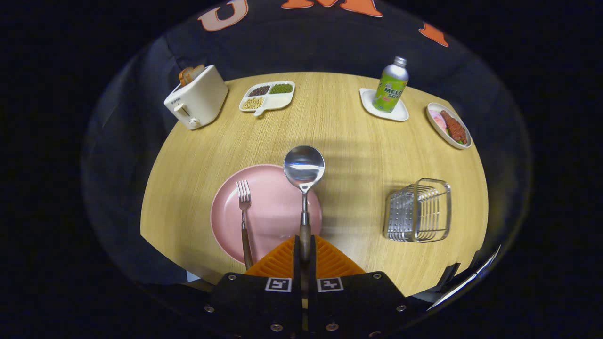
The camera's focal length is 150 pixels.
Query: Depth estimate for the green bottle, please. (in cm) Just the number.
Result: 24.9
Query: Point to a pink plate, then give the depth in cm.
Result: (278, 221), 26.2 centimetres
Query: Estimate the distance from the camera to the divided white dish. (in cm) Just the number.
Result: 38.5
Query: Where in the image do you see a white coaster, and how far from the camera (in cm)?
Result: (397, 115), 33.4 centimetres
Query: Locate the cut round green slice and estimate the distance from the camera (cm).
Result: not found
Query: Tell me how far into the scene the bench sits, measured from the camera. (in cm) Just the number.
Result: can't see any bench
